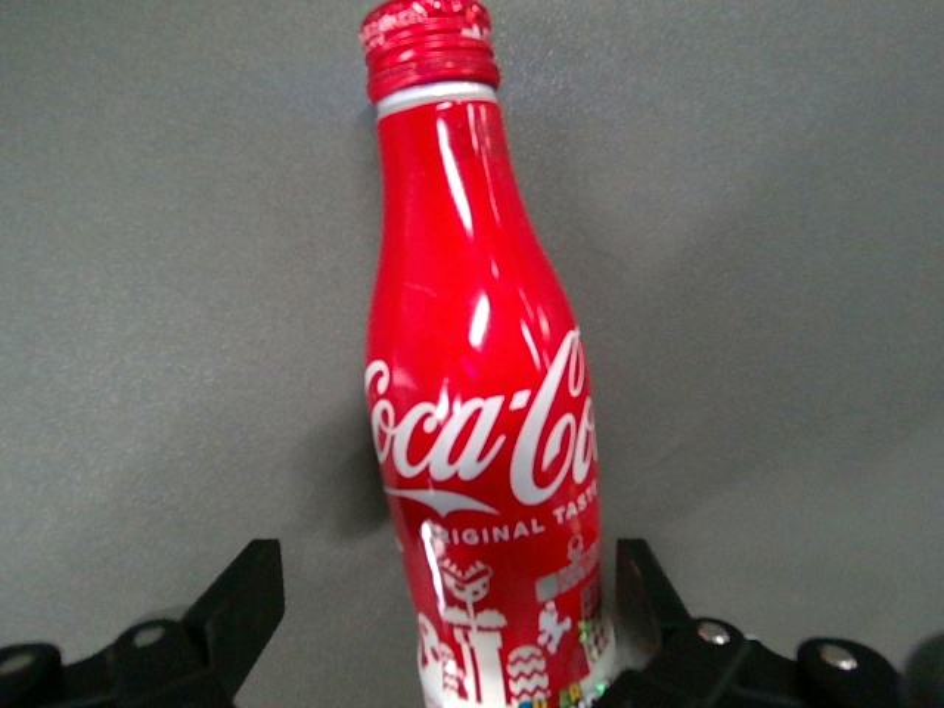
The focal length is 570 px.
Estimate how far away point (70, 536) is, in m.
0.159
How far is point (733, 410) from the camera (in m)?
0.169
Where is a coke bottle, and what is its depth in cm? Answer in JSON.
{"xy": [477, 382], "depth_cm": 11.2}
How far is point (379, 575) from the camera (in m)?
0.167
